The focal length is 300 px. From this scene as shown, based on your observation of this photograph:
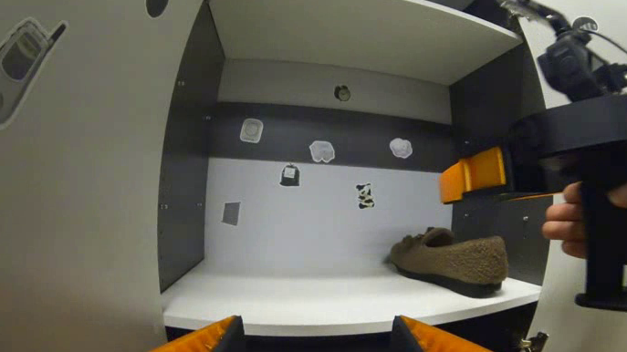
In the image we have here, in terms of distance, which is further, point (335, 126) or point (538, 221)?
point (335, 126)

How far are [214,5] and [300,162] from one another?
0.339m

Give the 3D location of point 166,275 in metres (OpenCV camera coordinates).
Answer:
(-0.172, 0.129, 0.291)

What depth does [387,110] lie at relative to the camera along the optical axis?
552mm

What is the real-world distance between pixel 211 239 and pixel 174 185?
0.664ft

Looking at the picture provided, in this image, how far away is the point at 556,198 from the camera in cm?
28.5

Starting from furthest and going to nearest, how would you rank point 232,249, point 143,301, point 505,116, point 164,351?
1. point 232,249
2. point 505,116
3. point 143,301
4. point 164,351

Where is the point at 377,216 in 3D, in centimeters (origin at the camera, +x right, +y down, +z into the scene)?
(11.9, 8.5, 53.0)

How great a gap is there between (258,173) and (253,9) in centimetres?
31.4

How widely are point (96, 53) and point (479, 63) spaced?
571mm

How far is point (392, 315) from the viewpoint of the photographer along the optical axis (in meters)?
0.262

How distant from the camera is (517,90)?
365mm

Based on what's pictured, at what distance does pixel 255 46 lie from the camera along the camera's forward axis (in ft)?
1.562

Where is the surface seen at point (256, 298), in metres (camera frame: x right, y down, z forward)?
(-0.067, 0.160, 0.306)

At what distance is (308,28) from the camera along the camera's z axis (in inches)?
16.49

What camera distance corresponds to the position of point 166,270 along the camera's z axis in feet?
0.951

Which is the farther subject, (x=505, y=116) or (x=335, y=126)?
(x=335, y=126)

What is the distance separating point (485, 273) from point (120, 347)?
14.44 inches

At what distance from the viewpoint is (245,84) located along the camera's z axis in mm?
521

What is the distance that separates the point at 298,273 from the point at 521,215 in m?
0.367

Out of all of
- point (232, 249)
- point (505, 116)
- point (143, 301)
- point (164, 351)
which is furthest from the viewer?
point (232, 249)

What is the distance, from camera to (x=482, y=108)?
0.465 metres

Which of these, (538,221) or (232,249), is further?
(232,249)
